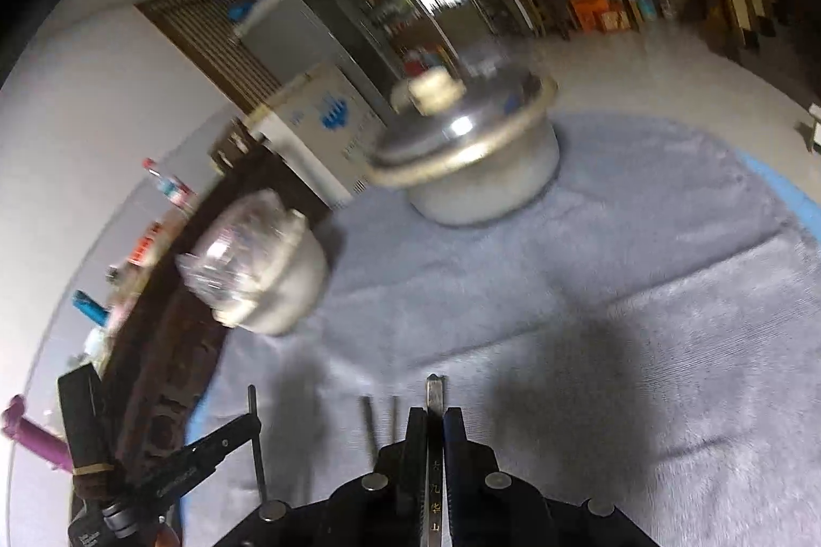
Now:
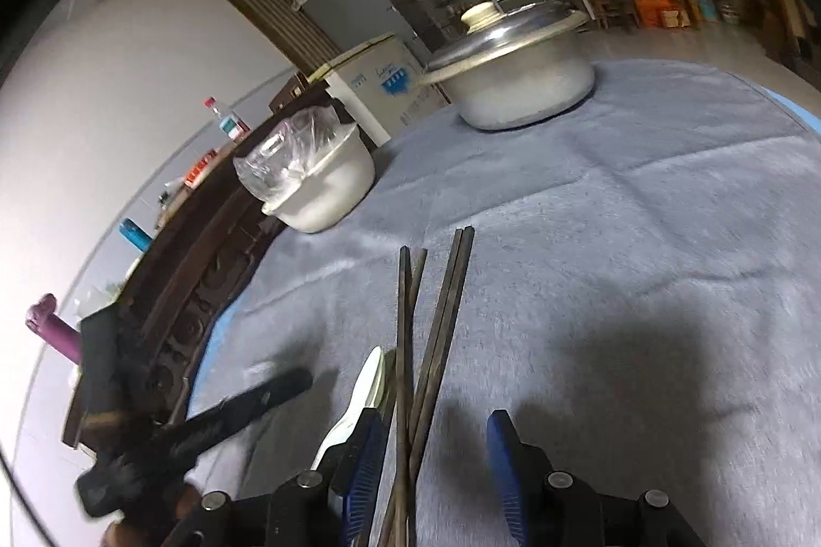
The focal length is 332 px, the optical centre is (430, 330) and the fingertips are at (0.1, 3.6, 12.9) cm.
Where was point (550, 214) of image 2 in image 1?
[524, 372]
